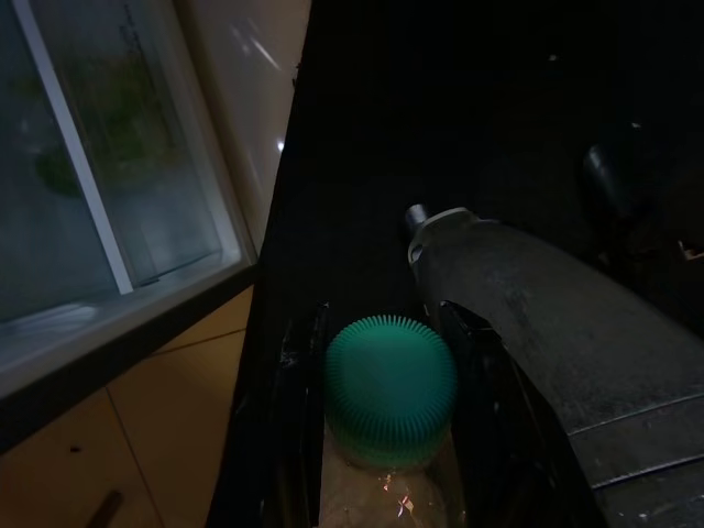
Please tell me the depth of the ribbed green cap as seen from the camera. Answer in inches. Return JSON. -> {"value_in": 3.7}
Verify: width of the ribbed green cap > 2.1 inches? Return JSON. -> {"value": false}
